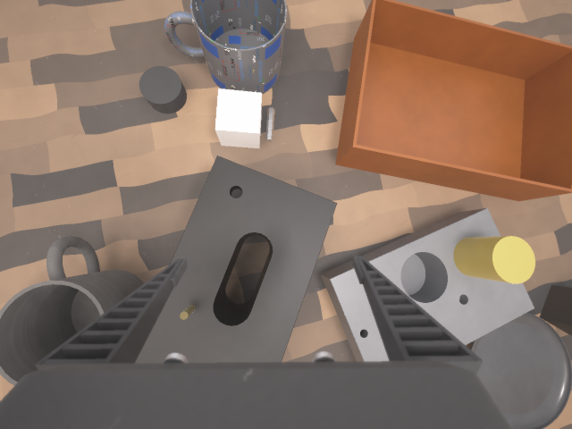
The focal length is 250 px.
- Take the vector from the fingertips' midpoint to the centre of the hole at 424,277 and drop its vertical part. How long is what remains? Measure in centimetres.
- 17.1 cm
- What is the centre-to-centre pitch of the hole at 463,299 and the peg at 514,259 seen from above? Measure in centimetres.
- 4.7 cm
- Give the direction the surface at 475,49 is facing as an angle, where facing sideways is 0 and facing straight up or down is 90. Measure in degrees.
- 0 deg
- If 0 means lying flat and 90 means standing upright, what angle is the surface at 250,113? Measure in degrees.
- 0 deg
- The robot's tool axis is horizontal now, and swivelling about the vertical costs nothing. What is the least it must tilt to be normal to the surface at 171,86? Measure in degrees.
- 90 deg
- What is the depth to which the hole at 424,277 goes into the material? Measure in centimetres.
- 3.6 cm
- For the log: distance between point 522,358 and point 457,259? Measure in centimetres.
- 17.0 cm
